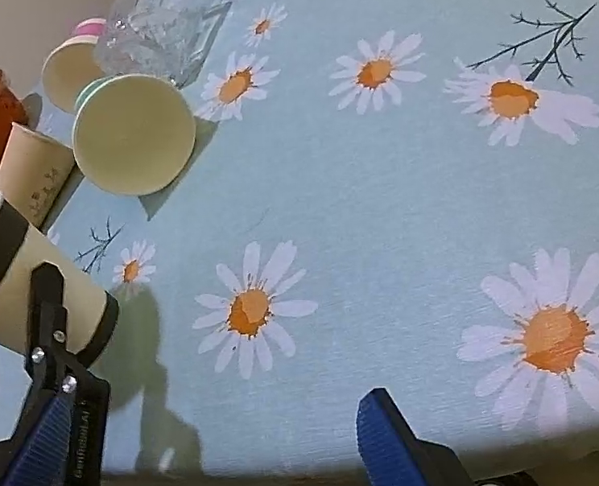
Depth reading at the point at <219, 358> in m?
Answer: approximately 0.220 metres
Between the point at <541, 91> and the point at <219, 358>, what's the distance in m?
Answer: approximately 0.184 metres
What's the camera's distance to the point at <481, 147> in m?
Answer: approximately 0.188 metres
Give me the depth of the point at <453, 419>. Measure in m.
Answer: approximately 0.152 metres
The point at <212, 294> and the point at <346, 290>: which is further from the camera?
Answer: the point at <212, 294>
Work out which of the point at <541, 91> and the point at <10, 174> is closer to the camera.
Answer: the point at <541, 91>
